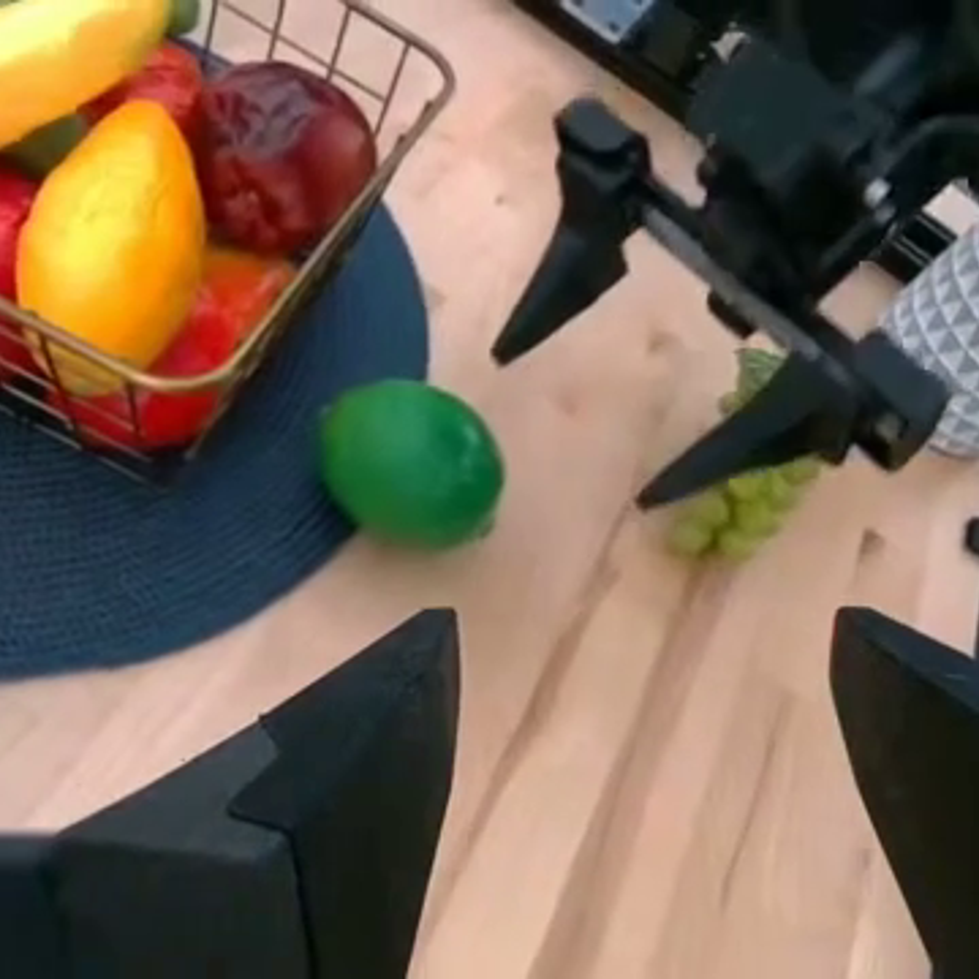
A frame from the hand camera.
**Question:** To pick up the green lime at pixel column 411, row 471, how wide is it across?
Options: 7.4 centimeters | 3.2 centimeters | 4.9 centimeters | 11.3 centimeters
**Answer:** 7.4 centimeters

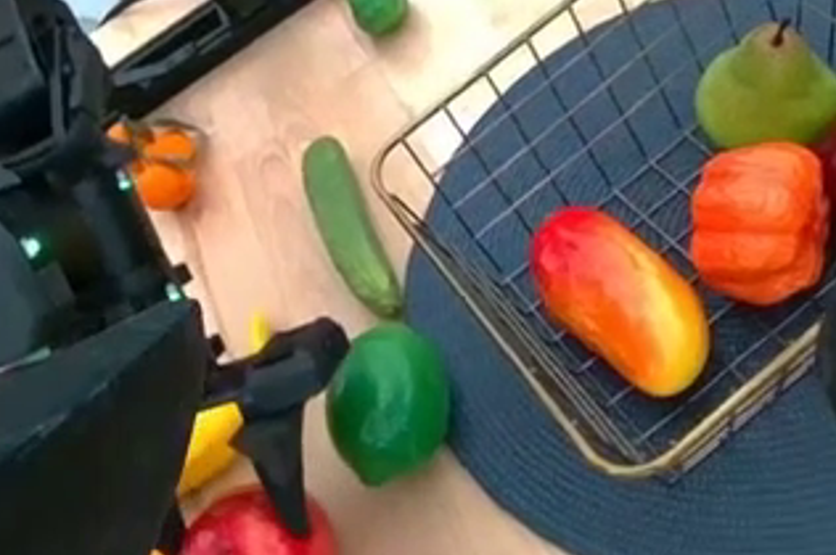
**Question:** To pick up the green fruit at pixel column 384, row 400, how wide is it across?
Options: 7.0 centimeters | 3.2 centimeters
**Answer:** 7.0 centimeters

